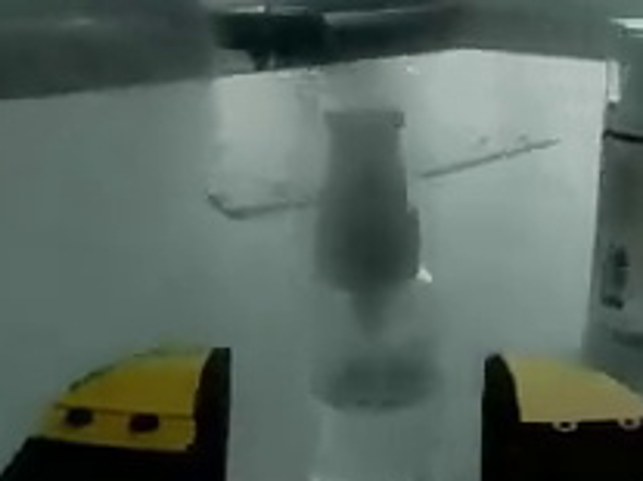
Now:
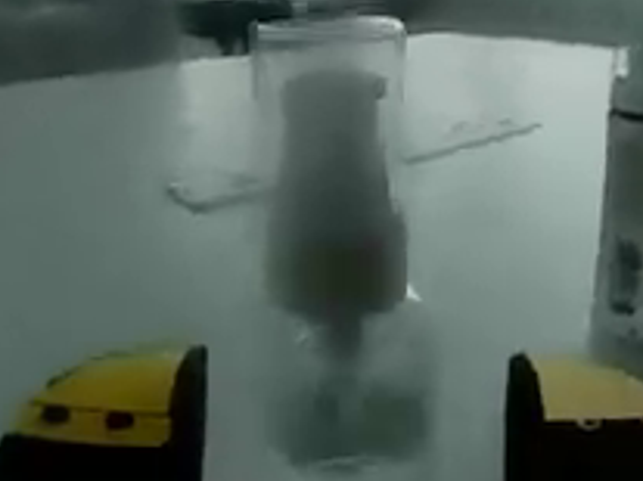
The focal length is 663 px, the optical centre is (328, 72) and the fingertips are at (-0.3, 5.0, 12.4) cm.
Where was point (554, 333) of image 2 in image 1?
[550, 327]
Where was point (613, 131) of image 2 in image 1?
[607, 150]
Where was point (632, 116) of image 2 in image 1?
[623, 137]
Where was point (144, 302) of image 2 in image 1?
[187, 298]
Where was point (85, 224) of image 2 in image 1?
[130, 229]
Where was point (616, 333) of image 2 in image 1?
[608, 325]
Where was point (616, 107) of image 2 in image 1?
[609, 128]
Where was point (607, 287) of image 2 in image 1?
[600, 284]
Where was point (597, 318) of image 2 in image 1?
[592, 313]
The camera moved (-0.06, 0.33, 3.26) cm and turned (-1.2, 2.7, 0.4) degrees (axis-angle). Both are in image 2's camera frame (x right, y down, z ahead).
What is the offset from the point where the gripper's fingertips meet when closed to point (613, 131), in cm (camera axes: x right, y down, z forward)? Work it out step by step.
Match in image 1: (607, 150)
Lens distortion: large, but it mostly cancels out here
Corrected for the turn = (607, 150) rotated by (1.2, -2.7, -0.4) degrees = (571, 133)
Shift in x = 571 - 613 = -42 px
Pixels from centre = 571 - 328 = 243 px
Depth = (focal length × move right - pixels from centre × move ahead) / shift = (663 × (-0.06) - 243 × 3.26) / (-42) = (-39.78 - 792.18) / (-42) = -831.96 / (-42) = 19.8 cm
Right of the camera ≈ 9.1 cm
Down from the camera ≈ 1.9 cm
Offset = (right, down, depth) - fingertips = (9.1, 1.9, 19.8) - (-0.3, 5.0, 12.4) = (9.4, -3.1, 7.4) cm
Between the fingers? no
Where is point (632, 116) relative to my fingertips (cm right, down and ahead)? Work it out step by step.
Match in image 1: (623, 137)
Lens distortion: large, but it mostly cancels out here
Corrected for the turn = (623, 137) rotated by (1.2, -2.7, -0.4) degrees = (586, 120)
Shift in x = 586 - 632 = -46 px
Pixels from centre = 586 - 328 = 258 px
Depth = (focal length × move right - pixels from centre × move ahead) / shift = (663 × (-0.06) - 258 × 3.26) / (-46) = (-39.78 - 841.08) / (-46) = -880.86 / (-46) = 19.1 cm
Right of the camera ≈ 9.5 cm
Down from the camera ≈ 1.4 cm
Offset = (right, down, depth) - fingertips = (9.5, 1.4, 19.1) - (-0.3, 5.0, 12.4) = (9.8, -3.6, 6.7) cm
Between the fingers? no
